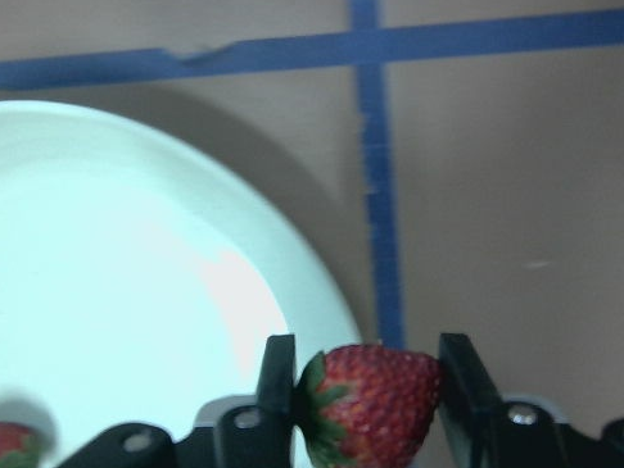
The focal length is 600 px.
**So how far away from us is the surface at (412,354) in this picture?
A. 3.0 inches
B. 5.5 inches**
B. 5.5 inches

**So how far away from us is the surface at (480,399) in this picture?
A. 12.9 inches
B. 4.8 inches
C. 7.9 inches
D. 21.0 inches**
B. 4.8 inches

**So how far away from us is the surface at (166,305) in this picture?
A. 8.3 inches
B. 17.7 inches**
A. 8.3 inches

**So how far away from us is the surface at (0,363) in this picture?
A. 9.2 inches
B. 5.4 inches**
A. 9.2 inches

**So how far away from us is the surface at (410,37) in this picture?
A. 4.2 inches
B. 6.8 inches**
B. 6.8 inches

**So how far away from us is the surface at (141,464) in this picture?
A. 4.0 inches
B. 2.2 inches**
A. 4.0 inches

